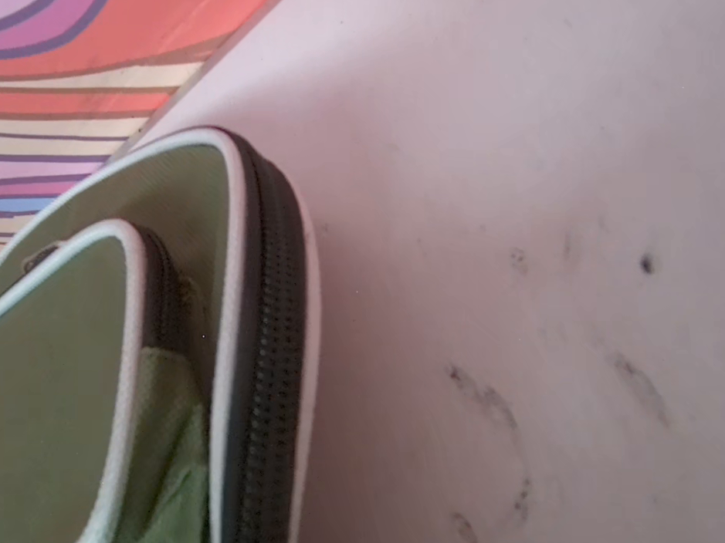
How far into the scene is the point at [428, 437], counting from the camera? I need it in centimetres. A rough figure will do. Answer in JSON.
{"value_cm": 12}
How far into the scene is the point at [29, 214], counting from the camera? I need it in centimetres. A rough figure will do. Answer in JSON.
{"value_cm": 29}
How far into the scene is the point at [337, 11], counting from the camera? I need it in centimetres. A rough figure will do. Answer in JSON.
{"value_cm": 18}
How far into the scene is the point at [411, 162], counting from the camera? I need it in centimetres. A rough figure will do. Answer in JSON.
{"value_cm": 14}
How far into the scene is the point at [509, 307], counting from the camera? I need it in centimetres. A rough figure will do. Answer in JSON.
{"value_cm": 12}
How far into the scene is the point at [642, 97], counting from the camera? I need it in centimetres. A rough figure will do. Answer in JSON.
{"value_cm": 12}
